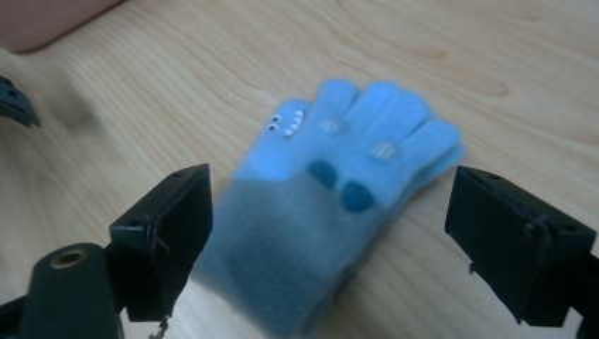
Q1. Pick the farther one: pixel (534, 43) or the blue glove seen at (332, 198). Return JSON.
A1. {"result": "pixel (534, 43)"}

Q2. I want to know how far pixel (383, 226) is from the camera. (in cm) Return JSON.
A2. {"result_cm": 13.9}

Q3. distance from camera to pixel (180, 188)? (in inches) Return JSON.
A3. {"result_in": 3.1}

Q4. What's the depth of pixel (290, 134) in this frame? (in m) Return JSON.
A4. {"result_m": 0.151}

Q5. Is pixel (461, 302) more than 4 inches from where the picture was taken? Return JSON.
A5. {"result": true}

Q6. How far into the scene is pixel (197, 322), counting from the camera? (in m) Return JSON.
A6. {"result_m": 0.135}

